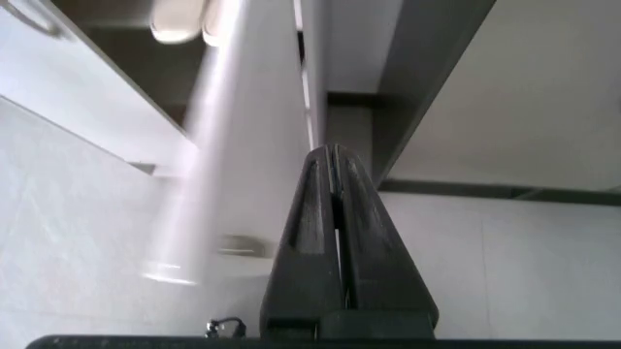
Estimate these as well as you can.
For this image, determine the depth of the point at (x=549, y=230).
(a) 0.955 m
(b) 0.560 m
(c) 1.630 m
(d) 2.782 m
(a) 0.955 m
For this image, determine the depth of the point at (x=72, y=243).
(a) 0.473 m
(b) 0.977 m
(b) 0.977 m
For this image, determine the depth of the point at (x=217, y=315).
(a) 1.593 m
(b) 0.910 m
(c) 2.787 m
(b) 0.910 m
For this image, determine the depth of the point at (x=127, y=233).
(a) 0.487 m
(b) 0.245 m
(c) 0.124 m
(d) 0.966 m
(d) 0.966 m
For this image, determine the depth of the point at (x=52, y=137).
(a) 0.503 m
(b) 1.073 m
(b) 1.073 m
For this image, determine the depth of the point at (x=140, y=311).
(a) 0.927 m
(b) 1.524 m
(a) 0.927 m
